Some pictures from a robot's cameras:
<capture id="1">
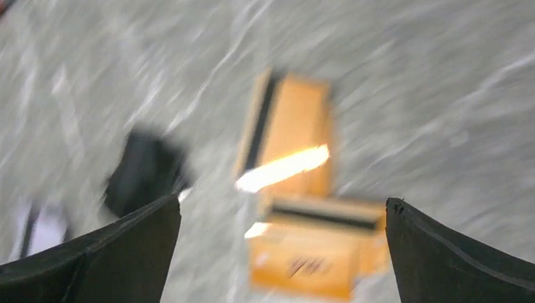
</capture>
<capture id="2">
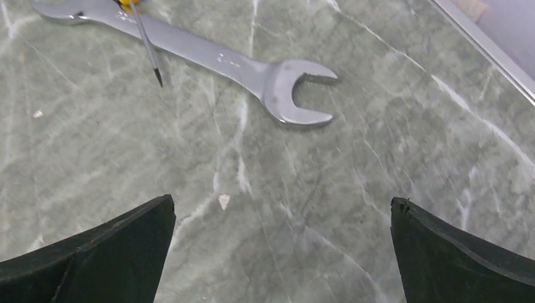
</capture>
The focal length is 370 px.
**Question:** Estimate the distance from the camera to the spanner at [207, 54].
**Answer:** I'd estimate 24.9 cm.

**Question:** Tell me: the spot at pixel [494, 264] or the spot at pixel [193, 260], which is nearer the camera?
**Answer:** The spot at pixel [494, 264] is closest.

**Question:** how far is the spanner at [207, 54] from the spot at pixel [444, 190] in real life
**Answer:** ~17.1 cm

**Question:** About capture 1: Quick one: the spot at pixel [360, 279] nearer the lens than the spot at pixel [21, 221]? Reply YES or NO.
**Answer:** YES

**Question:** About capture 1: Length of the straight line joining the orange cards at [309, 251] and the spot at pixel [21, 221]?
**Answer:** Just about 30.1 cm.

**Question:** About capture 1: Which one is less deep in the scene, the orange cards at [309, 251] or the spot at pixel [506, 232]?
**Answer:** It's the spot at pixel [506, 232].

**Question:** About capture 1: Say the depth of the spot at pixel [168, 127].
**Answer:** Looks like 33.7 cm.

